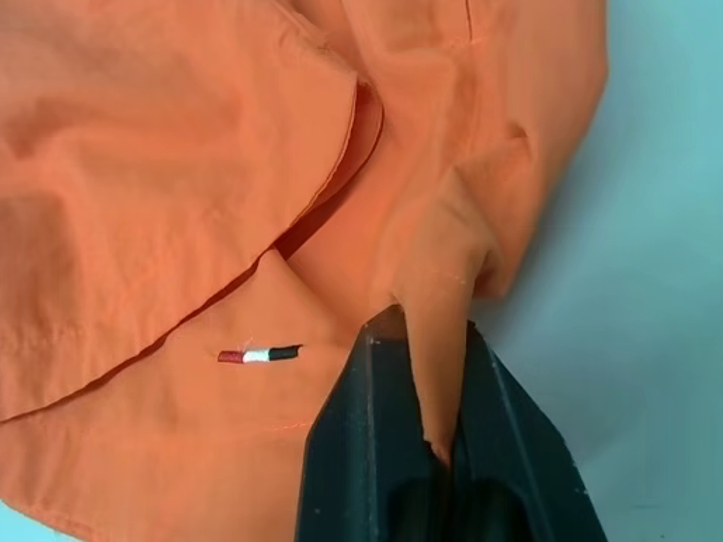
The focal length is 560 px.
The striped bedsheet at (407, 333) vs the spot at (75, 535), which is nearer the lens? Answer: not in this picture
Where in the image can you see the cloth? Answer: (163, 170)
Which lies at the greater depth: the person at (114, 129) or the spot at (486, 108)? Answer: no person visible
